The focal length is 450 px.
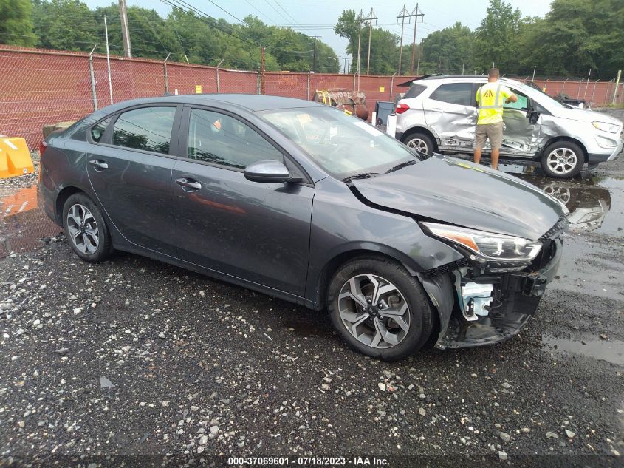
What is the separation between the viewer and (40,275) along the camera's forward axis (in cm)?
418

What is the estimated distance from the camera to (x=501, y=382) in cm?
277

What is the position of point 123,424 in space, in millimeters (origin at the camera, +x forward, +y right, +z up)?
(2436, -1025, -1037)

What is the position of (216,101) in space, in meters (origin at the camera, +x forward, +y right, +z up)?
(3.62, -0.77, 1.07)

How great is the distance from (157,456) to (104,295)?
200 centimetres

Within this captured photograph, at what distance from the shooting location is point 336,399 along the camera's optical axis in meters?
2.62

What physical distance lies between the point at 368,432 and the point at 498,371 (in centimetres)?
103

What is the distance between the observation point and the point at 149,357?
3023mm

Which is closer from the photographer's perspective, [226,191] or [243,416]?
[243,416]

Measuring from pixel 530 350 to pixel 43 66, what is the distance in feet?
40.7

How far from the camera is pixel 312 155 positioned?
3197 mm

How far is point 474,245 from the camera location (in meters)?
2.62

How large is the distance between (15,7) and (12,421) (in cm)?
5950

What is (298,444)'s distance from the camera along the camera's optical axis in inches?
91.0

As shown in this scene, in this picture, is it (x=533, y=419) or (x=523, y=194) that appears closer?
(x=533, y=419)

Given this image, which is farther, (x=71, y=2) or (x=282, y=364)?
(x=71, y=2)

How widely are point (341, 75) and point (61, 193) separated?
2386 centimetres

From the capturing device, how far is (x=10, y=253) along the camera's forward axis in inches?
185

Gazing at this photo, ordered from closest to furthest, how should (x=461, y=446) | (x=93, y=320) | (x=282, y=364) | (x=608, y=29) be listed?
(x=461, y=446)
(x=282, y=364)
(x=93, y=320)
(x=608, y=29)

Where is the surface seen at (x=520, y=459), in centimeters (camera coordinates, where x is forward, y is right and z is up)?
(221, 103, -111)

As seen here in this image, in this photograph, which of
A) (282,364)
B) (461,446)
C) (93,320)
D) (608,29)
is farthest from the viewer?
(608,29)

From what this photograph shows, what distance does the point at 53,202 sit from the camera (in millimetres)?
4488

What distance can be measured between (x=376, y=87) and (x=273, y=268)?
91.8ft
